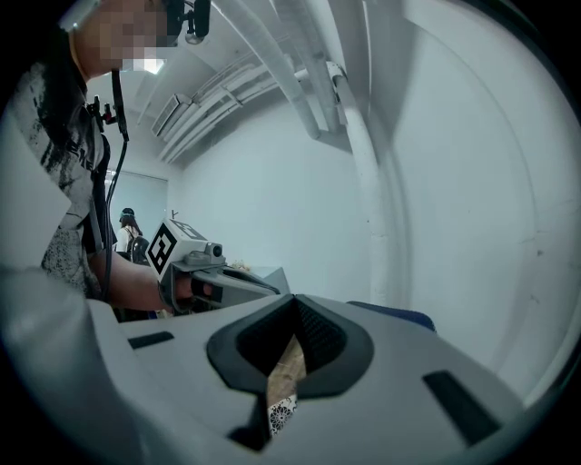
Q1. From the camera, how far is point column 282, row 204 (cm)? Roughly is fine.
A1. 134 cm

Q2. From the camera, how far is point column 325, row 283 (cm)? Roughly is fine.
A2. 119 cm

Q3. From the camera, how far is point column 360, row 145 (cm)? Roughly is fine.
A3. 55 cm

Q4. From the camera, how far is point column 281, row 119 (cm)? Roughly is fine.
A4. 133 cm

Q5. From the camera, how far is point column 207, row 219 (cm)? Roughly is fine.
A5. 187 cm

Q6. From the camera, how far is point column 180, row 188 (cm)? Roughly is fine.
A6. 230 cm

